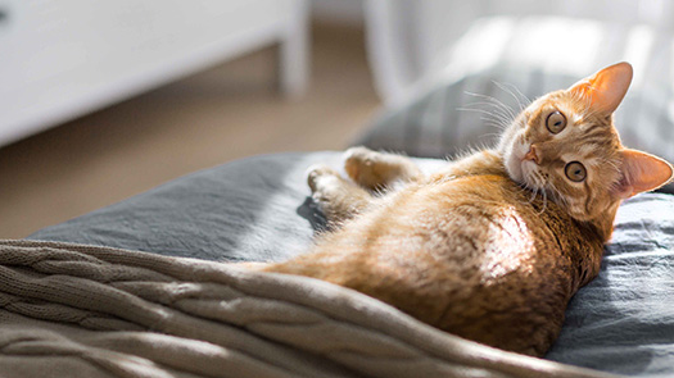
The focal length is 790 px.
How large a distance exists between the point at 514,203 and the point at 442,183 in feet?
0.40

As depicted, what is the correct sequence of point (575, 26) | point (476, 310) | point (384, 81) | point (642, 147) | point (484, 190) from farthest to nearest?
point (384, 81), point (575, 26), point (642, 147), point (484, 190), point (476, 310)

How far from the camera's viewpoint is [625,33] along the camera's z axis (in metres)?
2.22

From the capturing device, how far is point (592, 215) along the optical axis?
119cm

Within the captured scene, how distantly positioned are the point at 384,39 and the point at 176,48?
928 mm

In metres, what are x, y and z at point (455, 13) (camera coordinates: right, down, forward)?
(0.46, -0.69, 3.10)

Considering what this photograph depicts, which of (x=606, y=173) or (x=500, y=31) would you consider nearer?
(x=606, y=173)

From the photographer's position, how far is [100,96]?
7.84 feet

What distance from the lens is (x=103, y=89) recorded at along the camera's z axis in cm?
239

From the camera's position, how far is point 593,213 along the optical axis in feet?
3.89

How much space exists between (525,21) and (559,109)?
117 centimetres

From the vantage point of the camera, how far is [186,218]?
1.18 metres

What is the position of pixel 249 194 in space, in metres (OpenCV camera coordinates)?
(-0.14, 0.01, 1.27)

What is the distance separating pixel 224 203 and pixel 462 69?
100 centimetres

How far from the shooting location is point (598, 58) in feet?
6.70

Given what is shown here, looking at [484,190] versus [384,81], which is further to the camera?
[384,81]

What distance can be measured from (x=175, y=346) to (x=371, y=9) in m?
2.65

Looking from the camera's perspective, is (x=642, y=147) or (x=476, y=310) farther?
(x=642, y=147)

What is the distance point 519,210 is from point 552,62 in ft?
3.21

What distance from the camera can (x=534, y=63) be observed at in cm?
190

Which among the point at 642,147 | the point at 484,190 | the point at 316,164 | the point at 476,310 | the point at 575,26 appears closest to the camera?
the point at 476,310

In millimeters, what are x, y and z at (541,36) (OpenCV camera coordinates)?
(561, -420, 2179)

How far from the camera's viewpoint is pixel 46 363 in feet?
2.53
